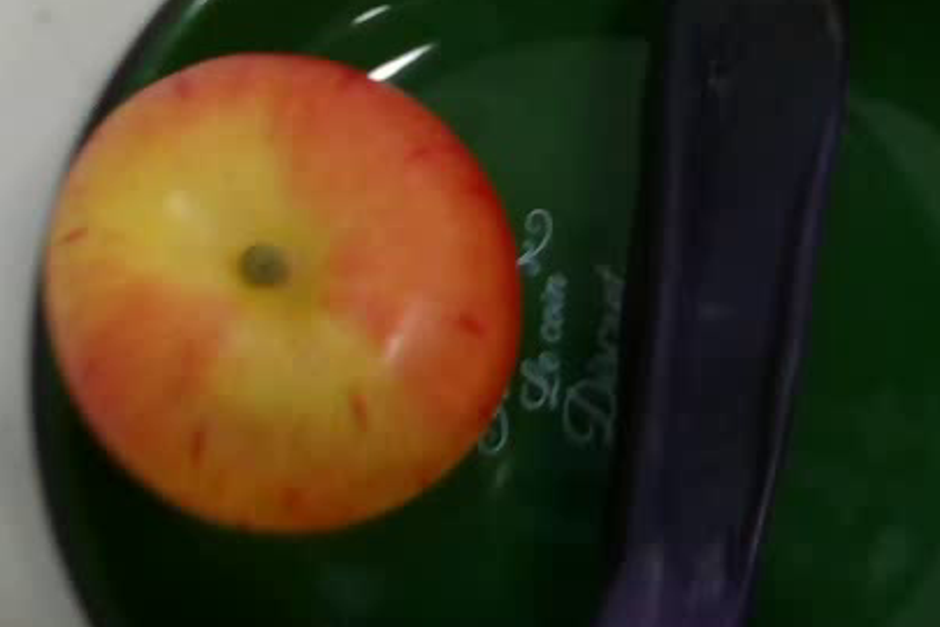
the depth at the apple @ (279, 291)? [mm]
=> 240 mm.
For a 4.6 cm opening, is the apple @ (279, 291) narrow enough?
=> Nope
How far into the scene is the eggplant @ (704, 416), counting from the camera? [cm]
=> The eggplant @ (704, 416) sits about 26.6 cm away.
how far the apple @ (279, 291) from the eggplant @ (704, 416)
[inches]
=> About 3.2 in apart.
